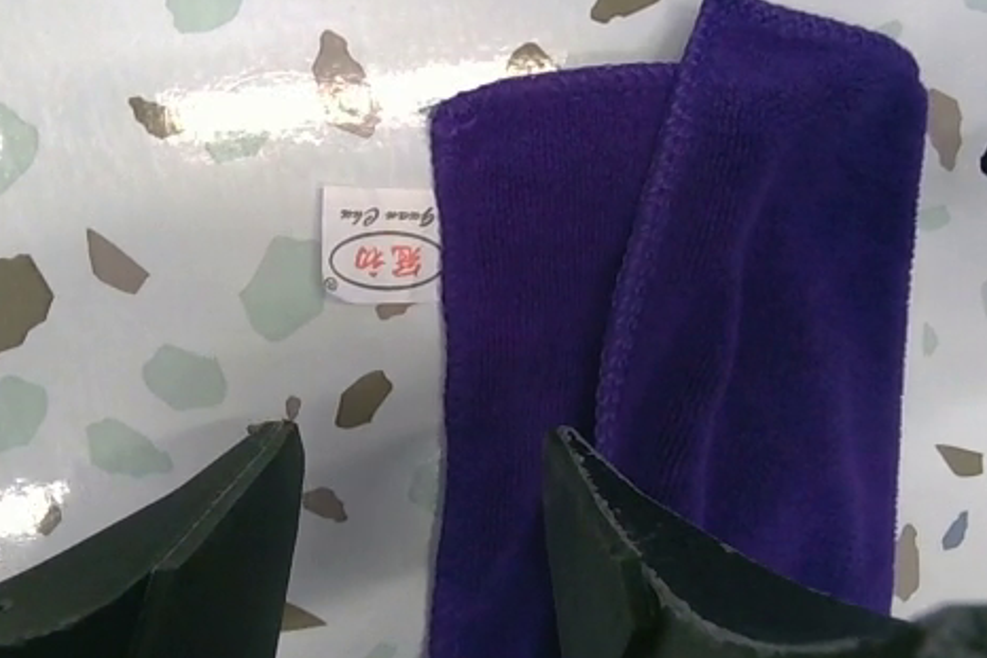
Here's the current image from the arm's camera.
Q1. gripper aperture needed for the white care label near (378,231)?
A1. 2.4 cm.

